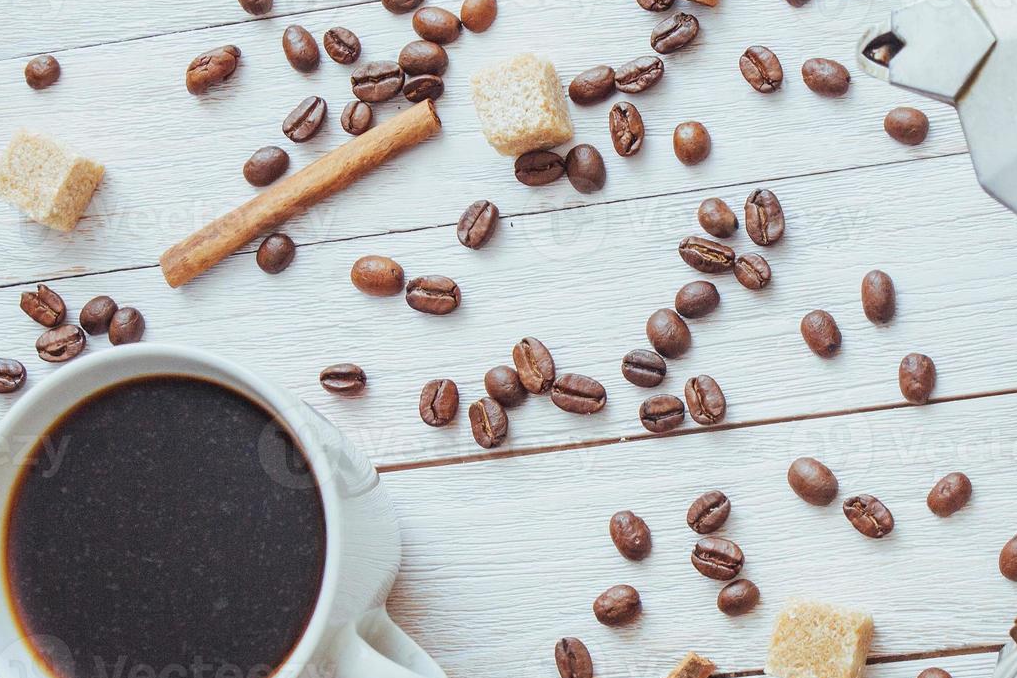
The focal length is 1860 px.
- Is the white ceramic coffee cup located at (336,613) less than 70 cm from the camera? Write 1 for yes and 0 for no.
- 1
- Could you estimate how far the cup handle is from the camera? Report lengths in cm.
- Approximately 38.1 cm
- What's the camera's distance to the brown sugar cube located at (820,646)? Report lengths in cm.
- Approximately 42.5 cm
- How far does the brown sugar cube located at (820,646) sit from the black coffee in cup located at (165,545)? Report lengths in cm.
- Approximately 14.7 cm
